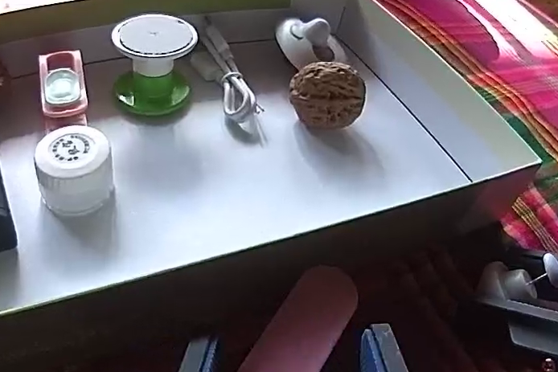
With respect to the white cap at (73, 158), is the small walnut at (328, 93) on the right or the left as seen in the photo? right
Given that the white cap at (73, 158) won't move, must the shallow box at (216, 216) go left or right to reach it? left
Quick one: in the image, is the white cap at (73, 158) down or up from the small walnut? down
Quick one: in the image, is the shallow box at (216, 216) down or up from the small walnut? down
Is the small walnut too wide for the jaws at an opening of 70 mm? nope
